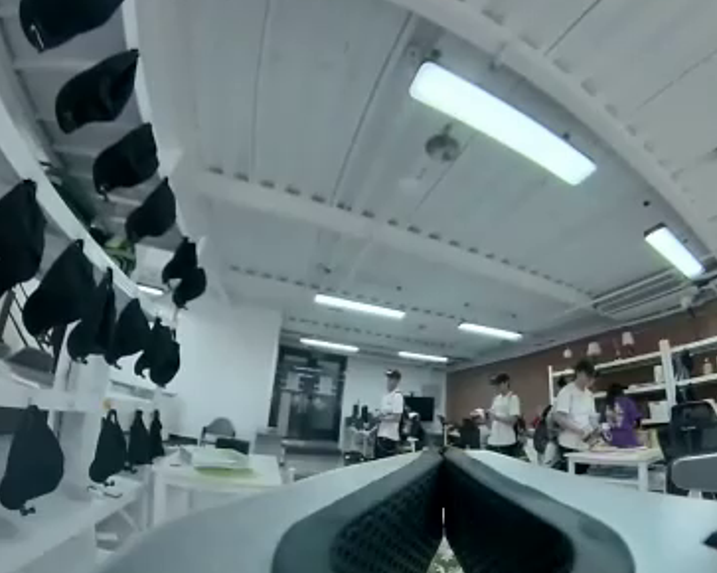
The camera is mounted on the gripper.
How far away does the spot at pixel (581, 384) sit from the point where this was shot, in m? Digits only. 2.3
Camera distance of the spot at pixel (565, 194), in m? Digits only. 2.0
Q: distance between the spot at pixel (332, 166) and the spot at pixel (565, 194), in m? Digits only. 1.9
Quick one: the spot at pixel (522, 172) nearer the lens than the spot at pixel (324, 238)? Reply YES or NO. YES
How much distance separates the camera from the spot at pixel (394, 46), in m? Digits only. 1.4
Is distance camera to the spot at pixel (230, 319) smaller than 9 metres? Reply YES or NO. YES
